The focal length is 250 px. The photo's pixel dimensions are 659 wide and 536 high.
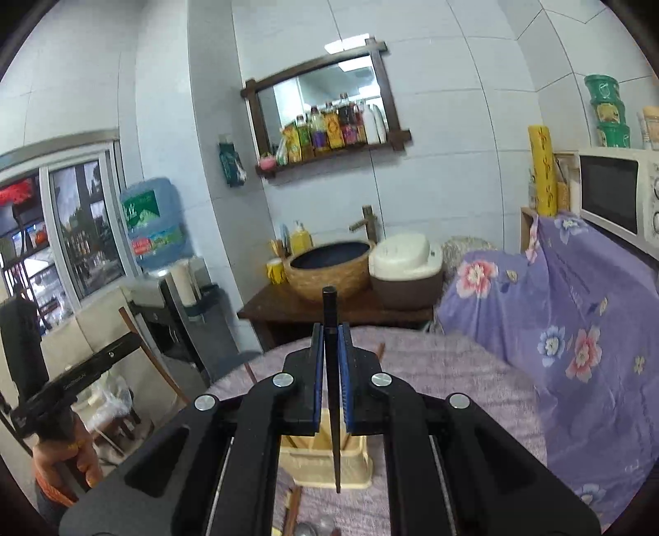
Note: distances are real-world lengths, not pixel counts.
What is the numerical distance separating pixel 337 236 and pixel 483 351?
90.8 cm

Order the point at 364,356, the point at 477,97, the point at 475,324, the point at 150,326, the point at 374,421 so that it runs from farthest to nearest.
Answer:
the point at 150,326, the point at 477,97, the point at 475,324, the point at 364,356, the point at 374,421

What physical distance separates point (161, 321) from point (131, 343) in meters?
0.957

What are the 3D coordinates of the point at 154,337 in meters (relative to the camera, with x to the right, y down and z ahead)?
(-0.887, 0.359, 1.017)

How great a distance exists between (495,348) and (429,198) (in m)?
0.707

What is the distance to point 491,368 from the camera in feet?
1.431

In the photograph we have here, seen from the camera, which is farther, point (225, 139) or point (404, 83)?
point (225, 139)

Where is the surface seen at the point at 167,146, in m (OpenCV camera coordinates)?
(-0.761, -0.556, 0.906)

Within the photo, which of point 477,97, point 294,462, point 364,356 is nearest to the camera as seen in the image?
point 364,356

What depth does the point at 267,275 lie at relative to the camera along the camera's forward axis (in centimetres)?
127.4

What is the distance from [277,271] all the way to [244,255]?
196 millimetres

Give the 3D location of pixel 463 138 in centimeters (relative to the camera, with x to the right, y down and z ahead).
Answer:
(58.5, -55.8, 90.0)

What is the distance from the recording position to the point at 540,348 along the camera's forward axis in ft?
1.925

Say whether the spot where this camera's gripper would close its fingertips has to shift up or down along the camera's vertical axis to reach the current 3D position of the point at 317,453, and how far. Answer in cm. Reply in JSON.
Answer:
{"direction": "down", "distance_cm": 18.8}

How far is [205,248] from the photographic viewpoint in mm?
1041

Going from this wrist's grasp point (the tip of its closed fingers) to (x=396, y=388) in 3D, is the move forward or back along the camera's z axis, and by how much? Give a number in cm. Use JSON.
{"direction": "back", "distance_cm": 6.0}

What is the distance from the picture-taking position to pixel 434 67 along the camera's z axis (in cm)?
80.1

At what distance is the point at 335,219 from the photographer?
1232mm

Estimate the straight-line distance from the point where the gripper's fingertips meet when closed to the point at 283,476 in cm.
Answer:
40.0

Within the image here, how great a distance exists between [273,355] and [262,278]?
601 mm

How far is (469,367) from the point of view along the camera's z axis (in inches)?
18.41

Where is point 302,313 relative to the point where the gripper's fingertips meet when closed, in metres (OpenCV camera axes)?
(-0.102, 0.136, 0.785)

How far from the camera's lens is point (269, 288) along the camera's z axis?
3.972ft

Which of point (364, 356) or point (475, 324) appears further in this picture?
point (475, 324)

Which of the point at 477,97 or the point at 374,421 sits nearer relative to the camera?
the point at 374,421

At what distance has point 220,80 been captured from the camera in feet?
3.024

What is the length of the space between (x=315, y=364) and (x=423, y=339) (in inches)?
23.87
